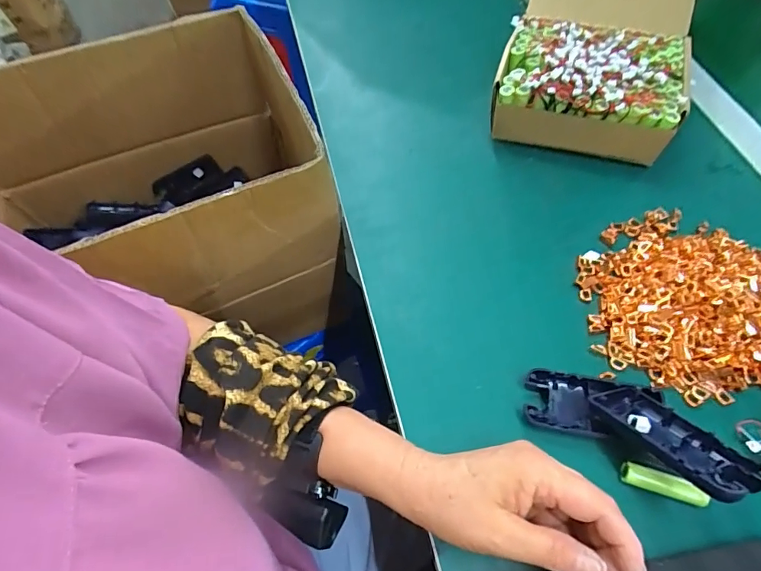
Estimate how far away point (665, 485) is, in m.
0.291
